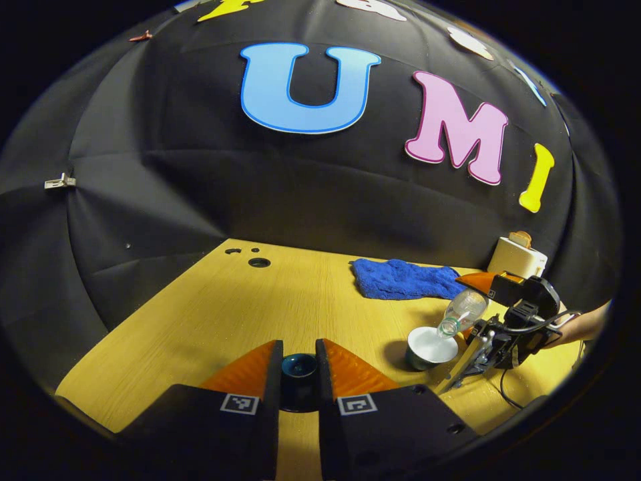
Q: the depth at the spot at [285, 99]? No need to be exact.
A: 37 cm.
Q: the depth at the spot at [197, 133]? No need to be exact.
A: 39 cm.
Q: the depth at the spot at [458, 253]? No need to be exact.
A: 60 cm.
